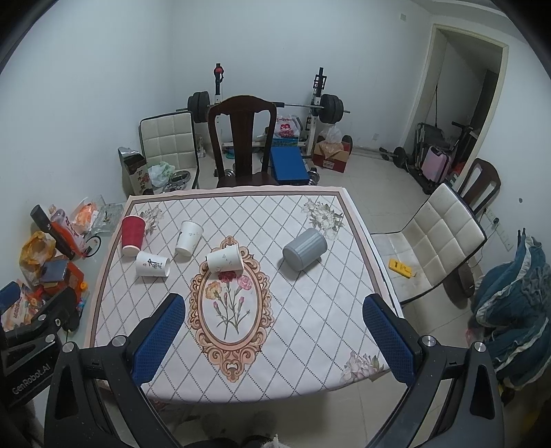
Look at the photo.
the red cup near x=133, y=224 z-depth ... 21.7 inches
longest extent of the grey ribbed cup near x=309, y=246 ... 4.7 inches
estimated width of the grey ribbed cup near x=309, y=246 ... 3.0 inches
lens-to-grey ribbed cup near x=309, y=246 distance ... 21.4 inches
